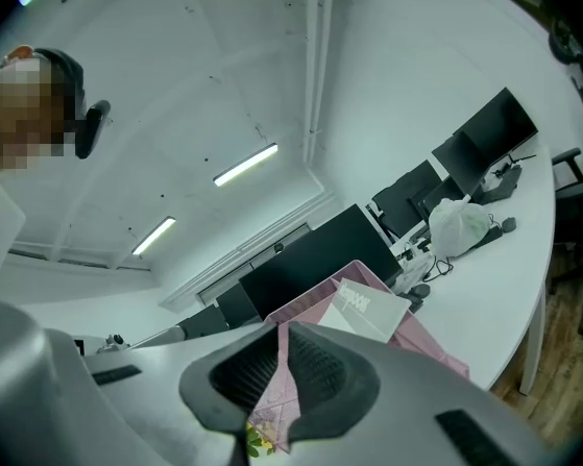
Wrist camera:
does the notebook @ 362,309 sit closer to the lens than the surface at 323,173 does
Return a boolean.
true

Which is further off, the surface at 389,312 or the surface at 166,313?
the surface at 166,313

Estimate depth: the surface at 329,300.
1.3 feet

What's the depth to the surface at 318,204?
11.8 feet

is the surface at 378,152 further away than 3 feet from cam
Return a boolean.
true

